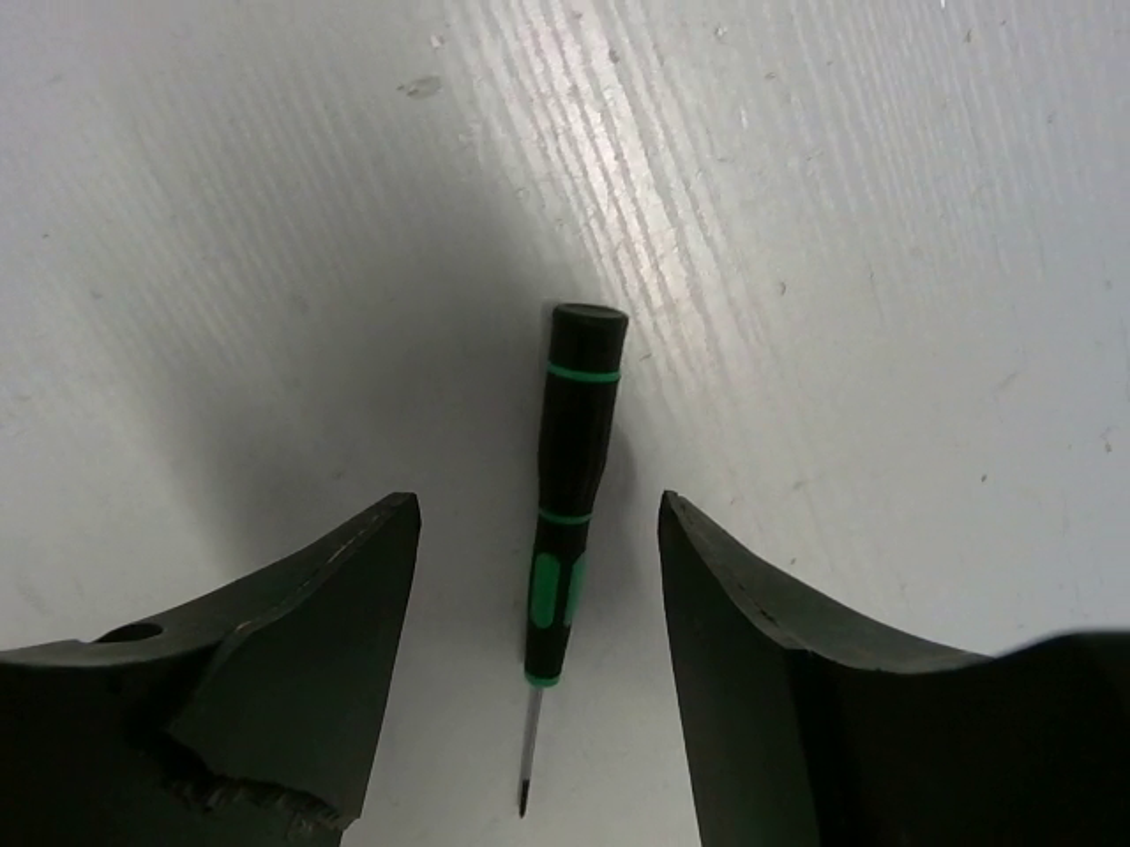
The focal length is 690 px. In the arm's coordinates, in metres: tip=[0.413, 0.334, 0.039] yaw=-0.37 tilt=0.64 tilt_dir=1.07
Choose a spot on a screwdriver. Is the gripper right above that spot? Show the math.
Screwdriver: at (587, 334)
Where the gripper would land: (532, 487)
Offset right in the image: about 0.010 m
Offset up in the image: about 0.037 m
Image right, in the arm's axes = (cos(yaw), sin(yaw)) = (cos(-0.37), sin(-0.37)) = (0.932, -0.362)
Image up, in the arm's axes = (-sin(yaw), cos(yaw)) = (0.362, 0.932)
Move = offset right * image right + offset up * image up = 0.010 * (0.932, -0.362) + 0.037 * (0.362, 0.932) = (0.023, 0.031) m
Target = tip + move = (0.413, 0.334) + (0.023, 0.031) = (0.436, 0.365) m
Length of the move = sqrt(0.023^2 + 0.031^2) = 0.039 m
Lined up (within 0.02 m)? 0.039 >= 0.02, so no
